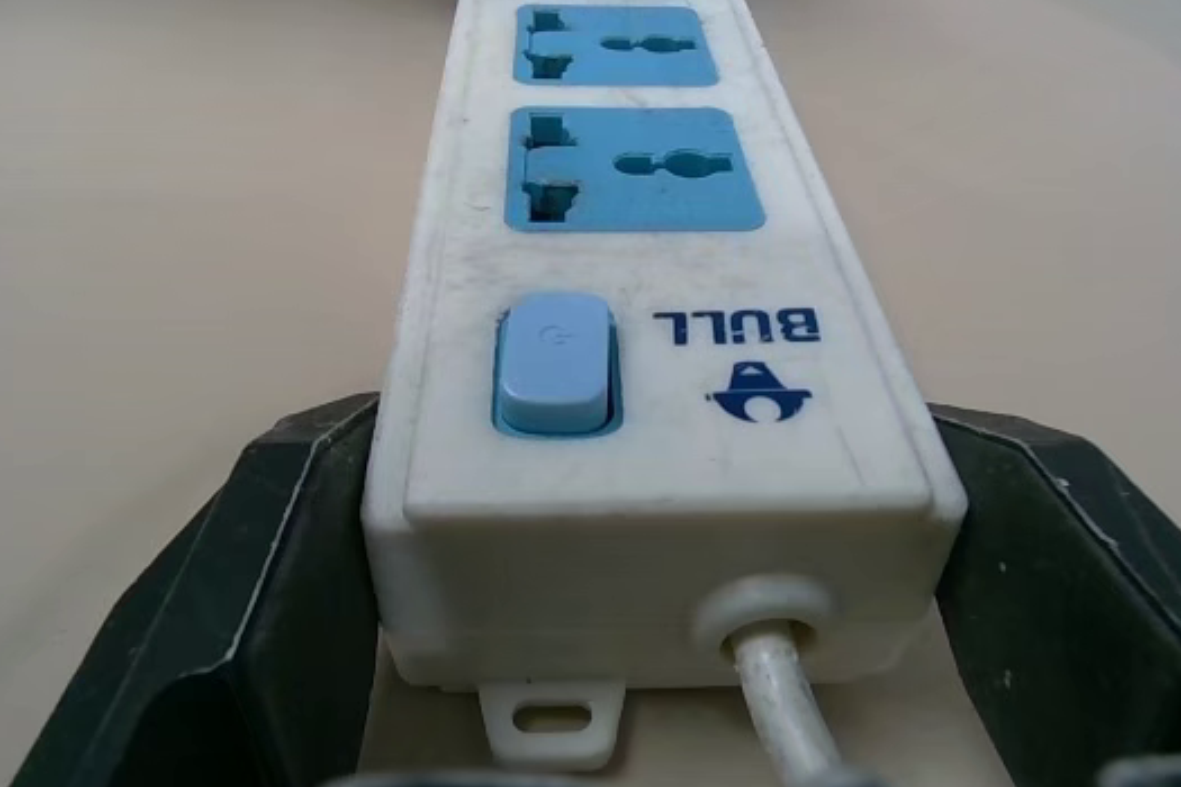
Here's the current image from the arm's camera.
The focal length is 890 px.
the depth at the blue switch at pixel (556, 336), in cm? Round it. It's 8 centimeters away.
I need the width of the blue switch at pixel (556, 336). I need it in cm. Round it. Maybe 1 centimeter.
